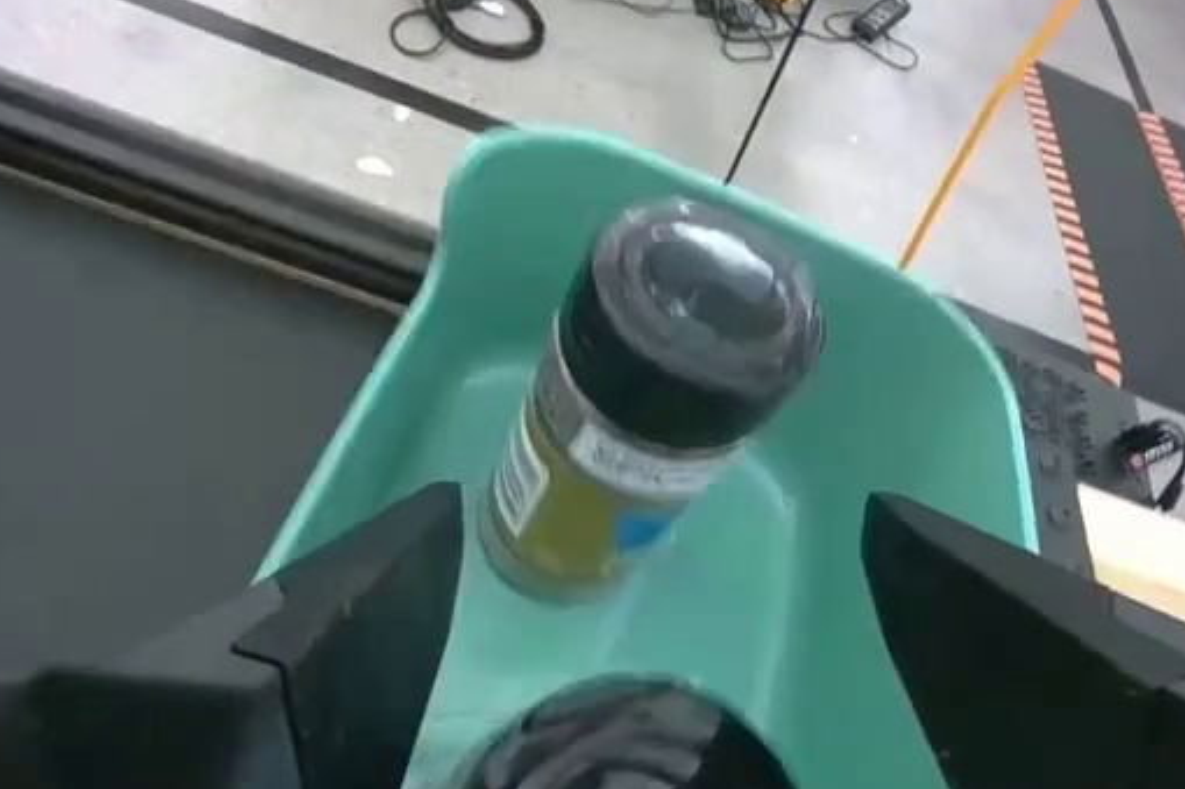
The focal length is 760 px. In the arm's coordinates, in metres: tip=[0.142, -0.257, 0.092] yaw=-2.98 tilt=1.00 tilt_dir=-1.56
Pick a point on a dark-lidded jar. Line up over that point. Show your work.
Dark-lidded jar: at (680, 333)
Spot straight below the gripper: (547, 684)
Offset right in the image ~ 0.002 m
Offset up in the image ~ 0.030 m
Image right, in the arm's axes = (cos(yaw), sin(yaw)) = (cos(-2.98), sin(-2.98)) = (-0.987, -0.161)
Image up, in the arm's axes = (-sin(yaw), cos(yaw)) = (0.161, -0.987)
Move = offset right * image right + offset up * image up = 0.002 * (-0.987, -0.161) + 0.030 * (0.161, -0.987) = (0.003, -0.030) m
Target = tip + move = (0.142, -0.257) + (0.003, -0.030) = (0.145, -0.287) m
Distance to move = sqrt(0.003**2 + (-0.030)**2) = 0.030 m
Lined up to begin with (within 0.02 m)? 0.030 >= 0.02, so no
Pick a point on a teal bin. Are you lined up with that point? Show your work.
Teal bin: at (946, 406)
Spot straight below the gripper: (547, 684)
Offset right in the image ~ 0.087 m
Offset up in the image ~ 0.058 m
Image right, in the arm's axes = (cos(yaw), sin(yaw)) = (cos(-2.98), sin(-2.98)) = (-0.987, -0.161)
Image up, in the arm's axes = (-sin(yaw), cos(yaw)) = (0.161, -0.987)
Move = offset right * image right + offset up * image up = 0.087 * (-0.987, -0.161) + 0.058 * (0.161, -0.987) = (-0.077, -0.071) m
Target = tip + move = (0.142, -0.257) + (-0.077, -0.071) = (0.065, -0.328) m
Distance to move = sqrt((-0.077)**2 + (-0.071)**2) = 0.105 m
Lined up (within 0.02 m)? 0.105 >= 0.02, so no
